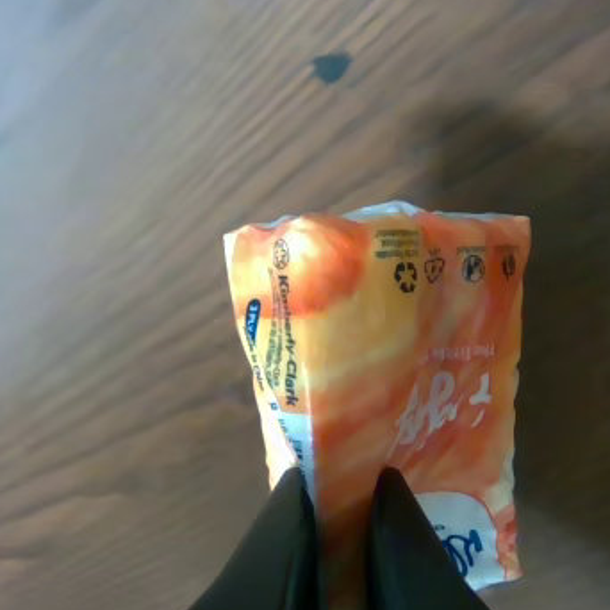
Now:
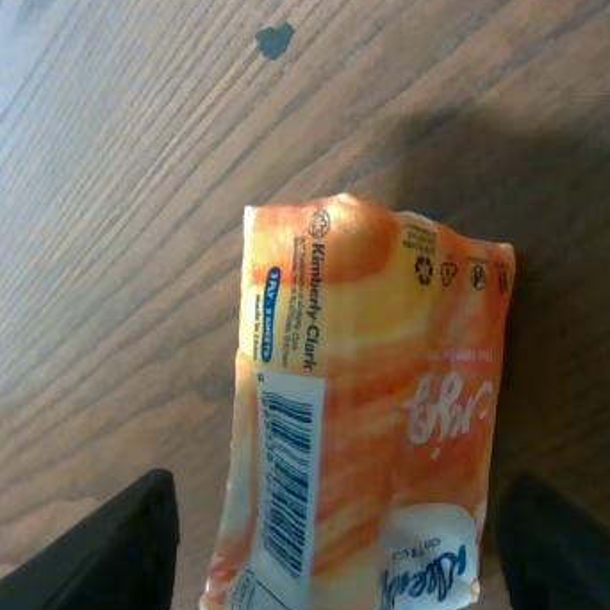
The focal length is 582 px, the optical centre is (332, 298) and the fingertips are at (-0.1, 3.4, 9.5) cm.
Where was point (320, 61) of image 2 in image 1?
[379, 90]
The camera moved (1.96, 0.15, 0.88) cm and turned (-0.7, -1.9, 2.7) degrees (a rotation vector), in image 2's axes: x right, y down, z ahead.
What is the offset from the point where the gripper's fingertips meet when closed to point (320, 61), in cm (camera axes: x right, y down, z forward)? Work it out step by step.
Match in image 1: (379, 90)
Lens distortion: small
With the camera's turn undone = (379, 90) rotated by (0.7, 1.9, -2.7) degrees = (389, 79)
Parallax in x = 389 - 320 = 69 px
Pixels from centre = 389 - 332 = 57 px
Depth = (focal length * move right - pixels from centre * move ahead) / parallax = (582 * 1.96 - 57 * 0.88) / 69 = (1140.72 - 50.16) / 69 = 1090.56 / 69 = 15.8 cm
Right of the camera = (x - centre x) * depth / focal length = (320 - 332) * 15.8 / 582 = -0.3 cm
Down from the camera = (y - centre y) * depth / focal length = (61 - 298) * 15.8 / 582 = -6.4 cm
Offset = (right, down, depth) - fingertips = (-0.3, -6.4, 15.8) - (-0.1, 3.4, 9.5) = (-0.2, -9.8, 6.3) cm
If I closed now, would that point be between the fingertips? no
